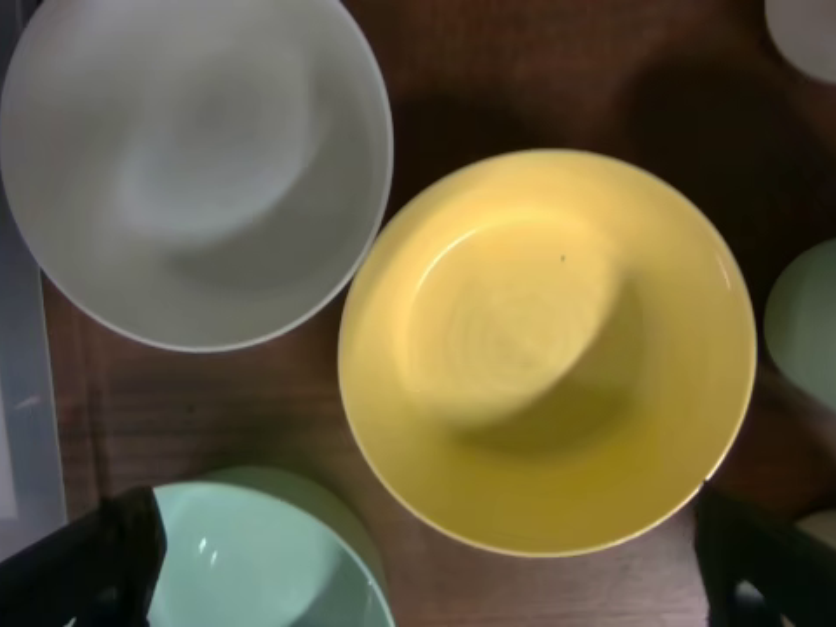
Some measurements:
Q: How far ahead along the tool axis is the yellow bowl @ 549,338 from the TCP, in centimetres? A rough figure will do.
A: 11 cm
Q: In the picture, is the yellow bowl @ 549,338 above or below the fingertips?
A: Above
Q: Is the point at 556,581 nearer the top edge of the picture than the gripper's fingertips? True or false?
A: False
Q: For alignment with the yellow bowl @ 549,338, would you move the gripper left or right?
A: Right
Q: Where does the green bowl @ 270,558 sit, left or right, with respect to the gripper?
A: Left
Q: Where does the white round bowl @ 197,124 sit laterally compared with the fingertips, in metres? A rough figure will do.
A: Left: 0.08 m
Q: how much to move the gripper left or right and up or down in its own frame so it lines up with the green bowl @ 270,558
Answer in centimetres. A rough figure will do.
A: Left: 6 cm, then down: 11 cm
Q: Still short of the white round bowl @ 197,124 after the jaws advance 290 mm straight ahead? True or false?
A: False
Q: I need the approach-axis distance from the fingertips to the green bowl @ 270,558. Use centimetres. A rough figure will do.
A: 9 cm
